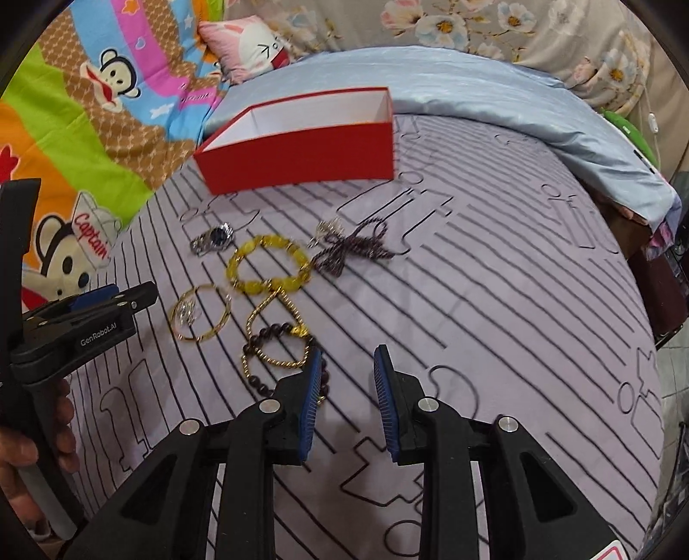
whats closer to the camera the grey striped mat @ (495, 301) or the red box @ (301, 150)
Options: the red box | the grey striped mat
the grey striped mat
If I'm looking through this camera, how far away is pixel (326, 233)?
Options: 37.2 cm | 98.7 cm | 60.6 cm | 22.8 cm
22.8 cm
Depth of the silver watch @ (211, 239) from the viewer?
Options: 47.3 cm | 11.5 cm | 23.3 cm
23.3 cm
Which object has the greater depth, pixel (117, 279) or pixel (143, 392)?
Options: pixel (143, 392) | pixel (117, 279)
pixel (117, 279)
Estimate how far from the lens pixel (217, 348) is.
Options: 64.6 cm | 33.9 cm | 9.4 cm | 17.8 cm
17.8 cm
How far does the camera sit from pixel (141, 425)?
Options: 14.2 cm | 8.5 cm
14.2 cm
